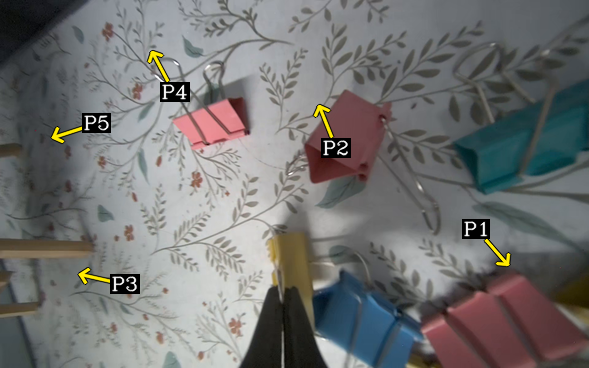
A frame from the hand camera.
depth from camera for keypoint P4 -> 18.5 cm
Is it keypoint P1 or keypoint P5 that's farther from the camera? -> Keypoint P5
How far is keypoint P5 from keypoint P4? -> 20.6 cm
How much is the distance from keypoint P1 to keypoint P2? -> 11.9 cm
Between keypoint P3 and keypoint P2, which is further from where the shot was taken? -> Keypoint P3
